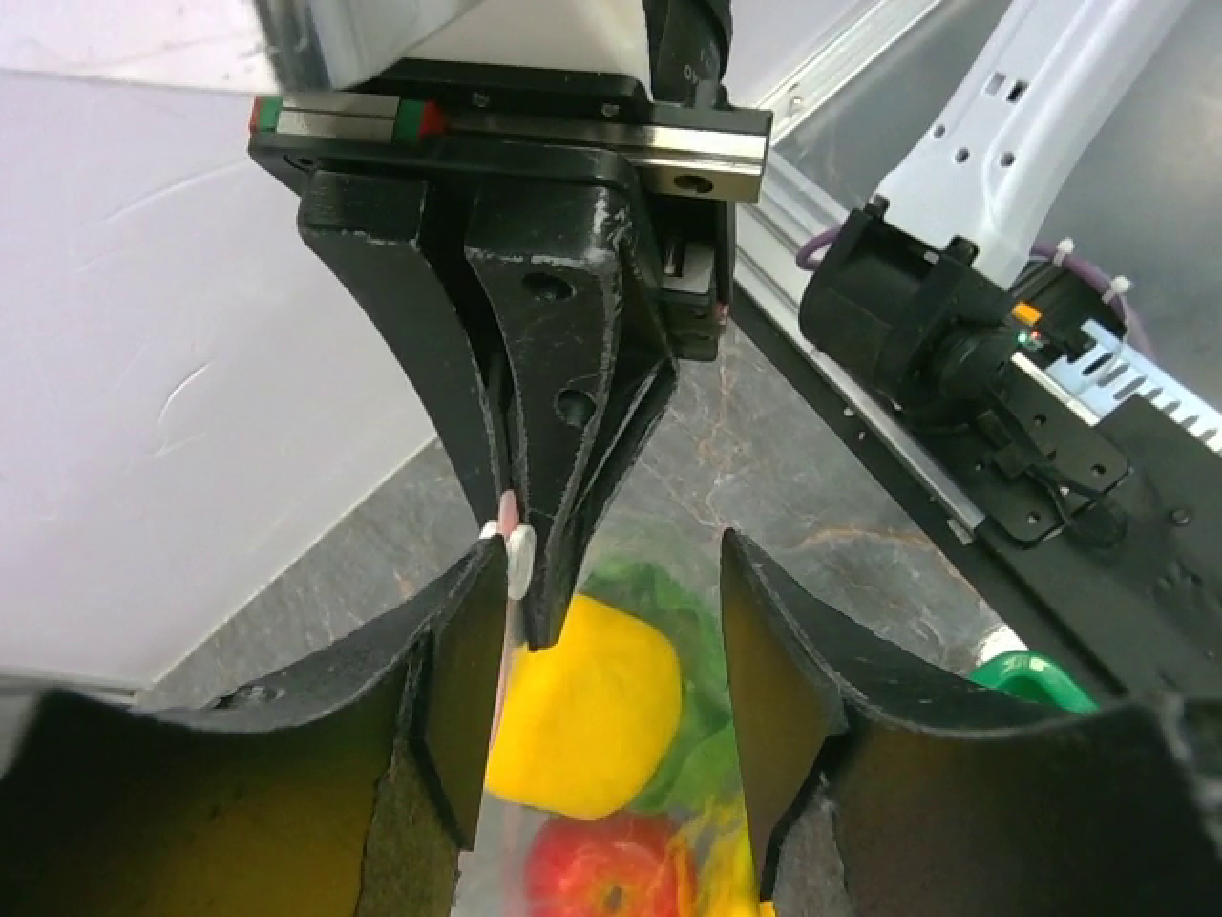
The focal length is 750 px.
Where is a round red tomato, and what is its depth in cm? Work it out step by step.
Location: (602, 875)
Edge pixels: (526, 864), (694, 864)
Apparent size = 694 - 526 = 168 px
True size: about 7.2 cm
Distance from the camera = focal length * true size / apparent size = 750 * 7.2 / 168 = 32.1 cm
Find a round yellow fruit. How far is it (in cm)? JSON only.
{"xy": [583, 703], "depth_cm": 23.2}
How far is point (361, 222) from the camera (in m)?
0.11
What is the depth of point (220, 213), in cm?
48.6
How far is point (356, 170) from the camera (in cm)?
11.0
